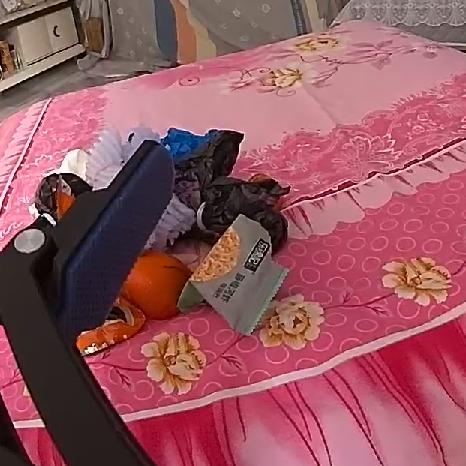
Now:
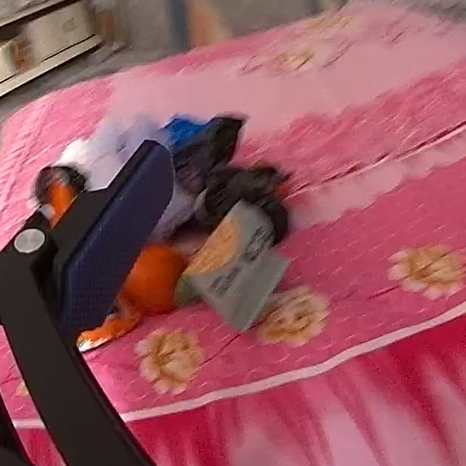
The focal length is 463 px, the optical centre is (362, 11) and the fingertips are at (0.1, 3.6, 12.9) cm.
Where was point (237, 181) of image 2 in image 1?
[237, 195]
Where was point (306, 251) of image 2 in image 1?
[302, 261]
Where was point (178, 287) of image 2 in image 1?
[181, 294]
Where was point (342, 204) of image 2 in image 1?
[335, 218]
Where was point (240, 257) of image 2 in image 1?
[242, 267]
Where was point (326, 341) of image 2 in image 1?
[323, 345]
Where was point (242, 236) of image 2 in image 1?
[242, 246]
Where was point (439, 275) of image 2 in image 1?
[429, 284]
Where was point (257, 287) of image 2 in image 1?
[258, 295]
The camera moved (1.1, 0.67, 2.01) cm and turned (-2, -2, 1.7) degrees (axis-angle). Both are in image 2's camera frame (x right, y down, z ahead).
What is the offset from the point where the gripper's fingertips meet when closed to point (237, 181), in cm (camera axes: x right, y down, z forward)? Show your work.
Same point in image 1: (237, 195)
Lens distortion: large, but it mostly cancels out here
Without the rotation = (237, 195) rotated by (2, 2, -1.7) degrees = (261, 178)
Parallax in x = 261 - 237 = 24 px
Pixels from centre = 261 - 362 = -101 px
Depth = (focal length × move right - pixels from centre × move ahead) / parallax = (463 × 1.1 - (-101) × 2.01) / 24 = (509.3 - (-203.01)) / 24 = 712.31 / 24 = 29.7 cm
Right of the camera ≈ -8.7 cm
Down from the camera ≈ 11.8 cm
Offset = (right, down, depth) - fingertips = (-8.7, 11.8, 29.7) - (0.1, 3.6, 12.9) = (-8.8, 8.2, 16.8) cm
Between the fingers? no
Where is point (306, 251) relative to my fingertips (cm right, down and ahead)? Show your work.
Same point in image 1: (302, 261)
Lens distortion: large, but it mostly cancels out here
Without the rotation = (302, 261) rotated by (2, 2, -1.7) degrees = (326, 241)
Parallax in x = 326 - 306 = 20 px
Pixels from centre = 326 - 362 = -36 px
Depth = (focal length × move right - pixels from centre × move ahead) / parallax = (463 × 1.1 - (-36) × 2.01) / 20 = (509.3 - (-72.36)) / 20 = 581.66 / 20 = 29.1 cm
Right of the camera ≈ -3.9 cm
Down from the camera ≈ 16.8 cm
Offset = (right, down, depth) - fingertips = (-3.9, 16.8, 29.1) - (0.1, 3.6, 12.9) = (-4.0, 13.2, 16.2) cm
Between the fingers? no
